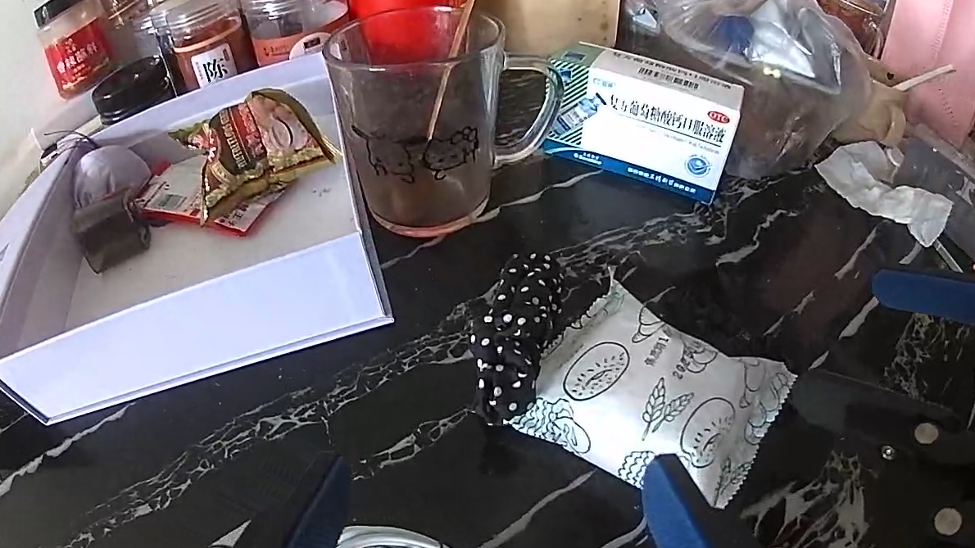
Q1. What depth does the camera see the white snack packet at? (Unit: m)
A1. 0.172

Q2. How far from the camera would you say the polka-dot scrunchie is? (Unit: m)
A2. 0.192

Q3. Determine whether the polka-dot scrunchie is wider than 0.02 metres. Reply YES or NO.
A3. YES

Q4. depth from camera for the white box @ (71, 340)
(Unit: m)
A4. 0.170

